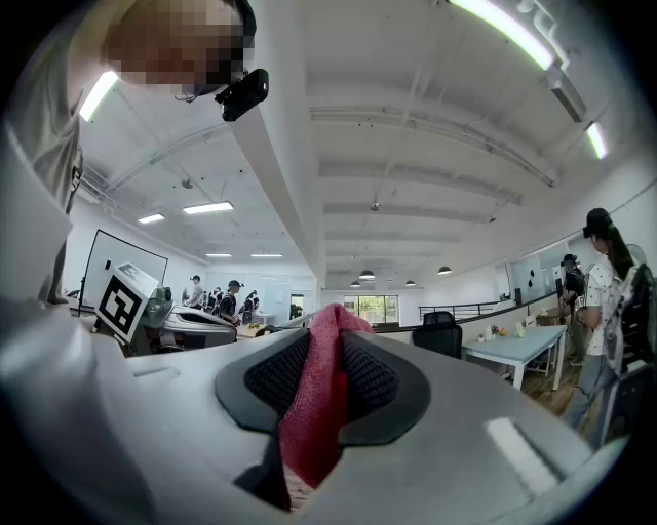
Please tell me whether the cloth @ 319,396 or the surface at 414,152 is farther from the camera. The surface at 414,152 is the more distant one.
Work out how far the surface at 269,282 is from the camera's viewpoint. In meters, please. Somewhere near 5.726 meters.
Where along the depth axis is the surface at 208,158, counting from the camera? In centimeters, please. The surface at 208,158 sits about 218.0 centimeters away.
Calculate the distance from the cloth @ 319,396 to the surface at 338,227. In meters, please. Close to 4.810 meters.
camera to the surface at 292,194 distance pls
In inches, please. Estimated at 54.4 inches.
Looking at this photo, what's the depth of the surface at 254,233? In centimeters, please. I'd estimate 511.5 centimeters.
